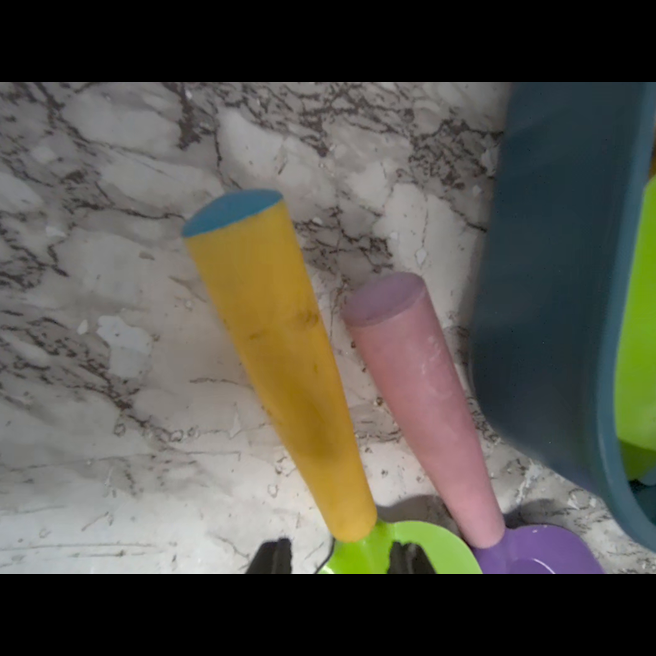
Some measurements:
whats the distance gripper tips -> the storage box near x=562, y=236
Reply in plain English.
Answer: Looks like 3.9 in.
